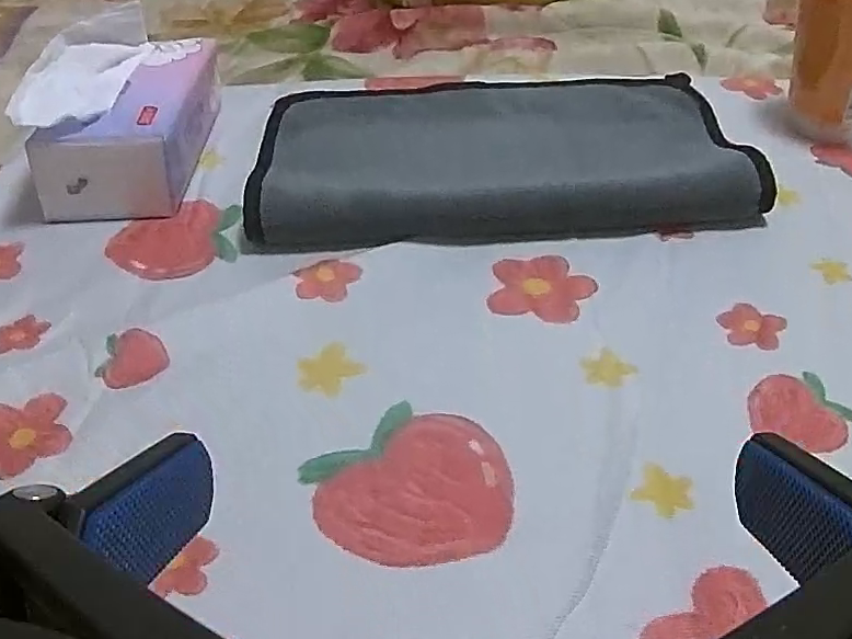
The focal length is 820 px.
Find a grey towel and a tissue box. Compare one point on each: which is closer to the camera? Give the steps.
Grey towel: at (602, 153), depth ~ 49.0 cm
Tissue box: at (128, 163), depth ~ 43.3 cm
Comparison: 43.3 < 49.0
Answer: tissue box
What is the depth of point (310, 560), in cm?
27.3
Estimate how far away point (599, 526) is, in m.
0.289
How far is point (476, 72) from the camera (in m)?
0.668
